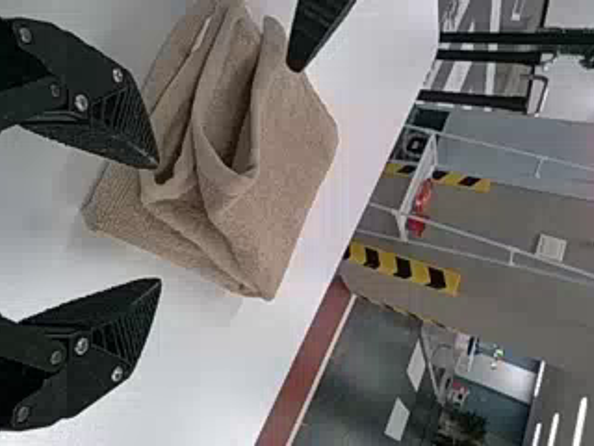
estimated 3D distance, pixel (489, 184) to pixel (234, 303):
2.2 m
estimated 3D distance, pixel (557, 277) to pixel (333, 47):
1.9 m
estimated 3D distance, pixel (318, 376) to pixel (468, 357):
8.4 m
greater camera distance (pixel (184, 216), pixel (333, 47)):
Pixel (333, 47)
